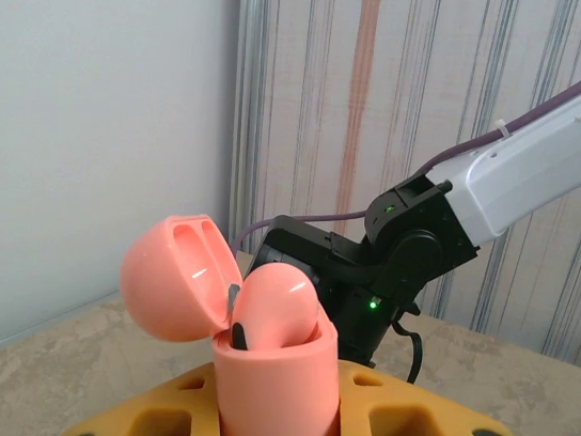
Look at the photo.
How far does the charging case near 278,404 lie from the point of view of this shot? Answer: 0.060 m
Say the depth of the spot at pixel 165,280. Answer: 0.064 m
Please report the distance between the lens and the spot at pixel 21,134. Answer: 0.597 m
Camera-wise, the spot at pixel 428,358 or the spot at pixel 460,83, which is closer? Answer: The spot at pixel 428,358
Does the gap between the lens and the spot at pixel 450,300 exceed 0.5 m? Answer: Yep
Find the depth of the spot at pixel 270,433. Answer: 0.061 m
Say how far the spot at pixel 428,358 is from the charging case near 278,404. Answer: 0.621 m
